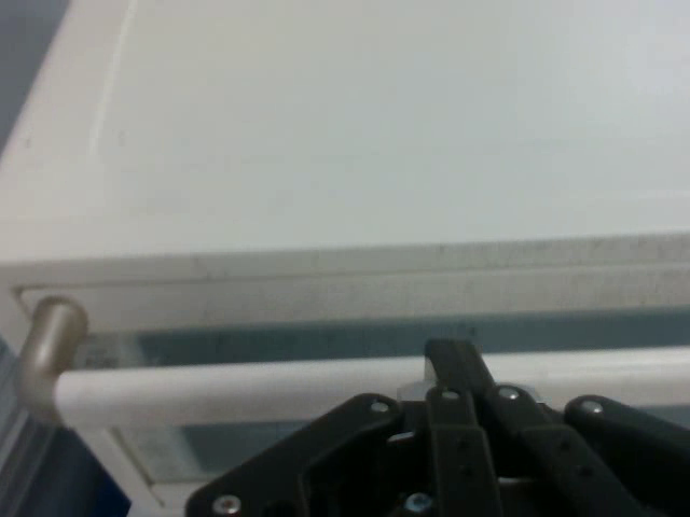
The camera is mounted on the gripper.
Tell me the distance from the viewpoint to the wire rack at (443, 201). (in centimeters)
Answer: I'd need a view that shows the wire rack, and this one doesn't.
Say how far the handle at (249, 380) is from point (57, 214). (in centimeters)
Answer: 10.6 cm
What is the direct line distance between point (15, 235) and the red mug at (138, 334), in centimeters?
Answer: I can't see the red mug here.
Give an estimate of the distance between point (321, 325) and point (482, 192). (in centimeters)
Answer: 8.7 cm
